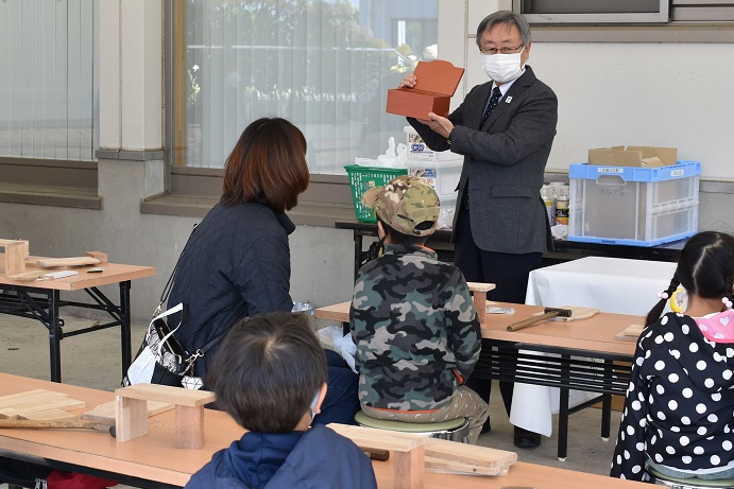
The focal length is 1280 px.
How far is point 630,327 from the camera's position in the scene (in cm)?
396

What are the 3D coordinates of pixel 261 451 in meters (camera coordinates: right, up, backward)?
(-0.17, -0.33, -2.02)

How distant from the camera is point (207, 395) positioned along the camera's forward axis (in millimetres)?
2695

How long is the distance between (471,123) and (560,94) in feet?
4.19

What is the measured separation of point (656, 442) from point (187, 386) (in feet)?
4.15

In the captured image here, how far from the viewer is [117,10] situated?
7642mm

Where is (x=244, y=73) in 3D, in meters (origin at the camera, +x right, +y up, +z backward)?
(-0.74, 1.03, -7.71)

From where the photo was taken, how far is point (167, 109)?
7808 millimetres

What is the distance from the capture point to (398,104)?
5.06 meters

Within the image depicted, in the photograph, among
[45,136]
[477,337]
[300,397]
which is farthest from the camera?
[45,136]

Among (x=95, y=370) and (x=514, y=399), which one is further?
(x=95, y=370)

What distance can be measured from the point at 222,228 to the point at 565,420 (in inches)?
70.4

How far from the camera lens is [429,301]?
11.8 ft

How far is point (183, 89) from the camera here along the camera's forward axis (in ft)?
25.8

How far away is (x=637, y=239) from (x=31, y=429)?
323 cm

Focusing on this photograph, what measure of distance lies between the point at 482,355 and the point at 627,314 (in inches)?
25.7

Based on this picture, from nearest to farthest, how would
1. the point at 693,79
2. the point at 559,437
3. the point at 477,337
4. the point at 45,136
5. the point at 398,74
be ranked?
the point at 477,337
the point at 559,437
the point at 693,79
the point at 398,74
the point at 45,136

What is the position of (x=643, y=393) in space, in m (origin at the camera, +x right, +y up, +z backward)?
(0.70, -0.38, -3.28)

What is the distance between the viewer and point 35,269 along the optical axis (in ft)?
17.1

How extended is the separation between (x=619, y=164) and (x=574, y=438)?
3.89 feet

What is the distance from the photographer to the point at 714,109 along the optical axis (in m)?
5.91

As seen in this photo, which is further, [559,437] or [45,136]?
[45,136]

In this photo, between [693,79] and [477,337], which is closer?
[477,337]
